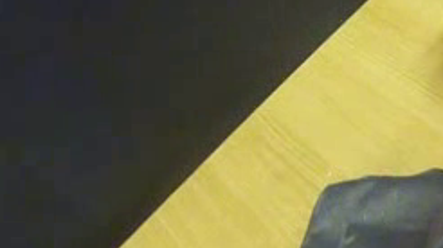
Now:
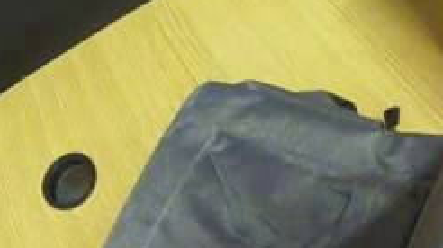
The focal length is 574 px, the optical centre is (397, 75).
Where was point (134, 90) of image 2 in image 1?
[259, 205]
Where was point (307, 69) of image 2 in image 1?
[412, 150]
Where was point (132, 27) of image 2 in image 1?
[239, 144]
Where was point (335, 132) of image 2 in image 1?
out of view
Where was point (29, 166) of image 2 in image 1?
out of view
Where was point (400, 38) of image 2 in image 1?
out of view
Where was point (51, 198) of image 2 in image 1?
out of view
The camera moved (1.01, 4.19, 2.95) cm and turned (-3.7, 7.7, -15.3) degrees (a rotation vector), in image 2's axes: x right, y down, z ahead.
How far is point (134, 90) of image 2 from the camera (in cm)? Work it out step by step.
Match in image 1: (259, 205)
Lens distortion: too large to triangulate
Estimated depth ~ 47.9 cm
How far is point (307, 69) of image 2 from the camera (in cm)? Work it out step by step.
Match in image 1: (412, 150)
Lens distortion: too large to triangulate
Estimated depth ~ 48.4 cm
